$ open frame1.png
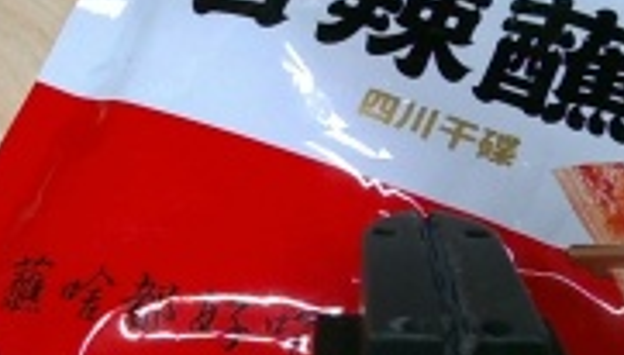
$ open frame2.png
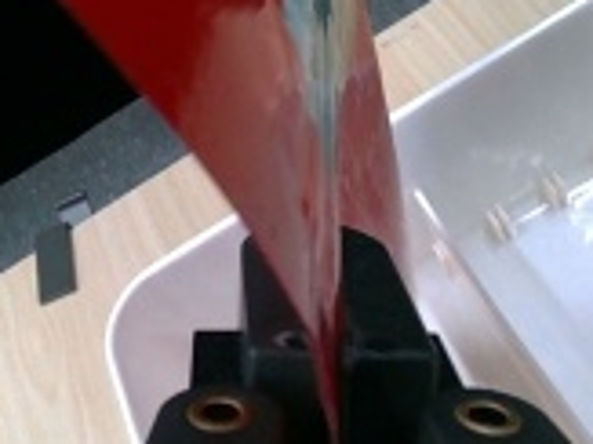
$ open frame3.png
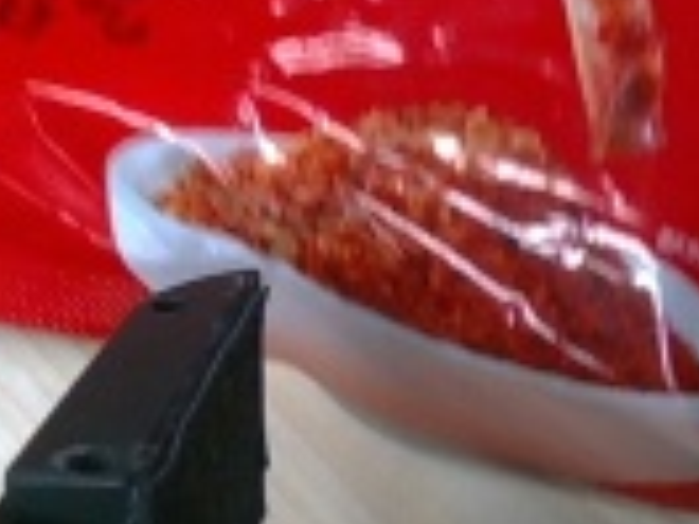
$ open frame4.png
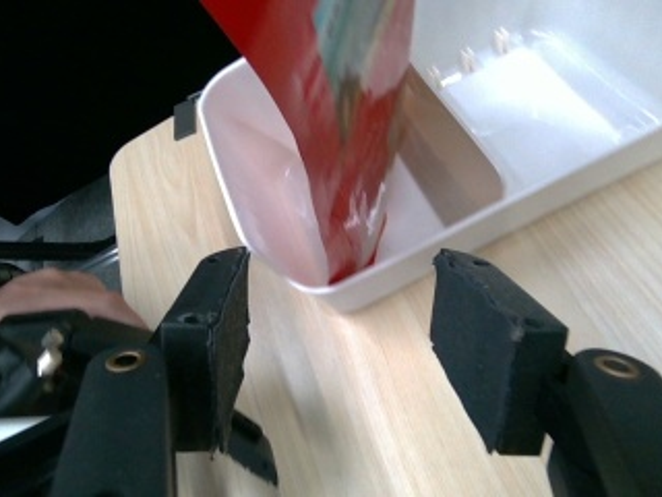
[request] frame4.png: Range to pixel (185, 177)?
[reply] about 373 millimeters
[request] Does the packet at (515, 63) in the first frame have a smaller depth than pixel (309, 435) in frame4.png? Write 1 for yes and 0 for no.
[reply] 1
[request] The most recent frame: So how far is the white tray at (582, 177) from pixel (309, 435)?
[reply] about 190 millimeters
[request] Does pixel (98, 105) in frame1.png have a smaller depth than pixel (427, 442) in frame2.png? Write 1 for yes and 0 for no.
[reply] 0
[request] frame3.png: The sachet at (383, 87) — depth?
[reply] about 128 millimeters
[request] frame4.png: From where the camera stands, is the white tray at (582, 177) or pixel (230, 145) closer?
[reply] the white tray at (582, 177)
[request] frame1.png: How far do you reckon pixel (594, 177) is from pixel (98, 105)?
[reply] about 87 millimeters
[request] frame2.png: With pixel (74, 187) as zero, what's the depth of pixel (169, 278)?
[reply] about -1051 millimeters
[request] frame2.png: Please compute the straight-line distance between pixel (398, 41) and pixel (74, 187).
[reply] about 1017 millimeters
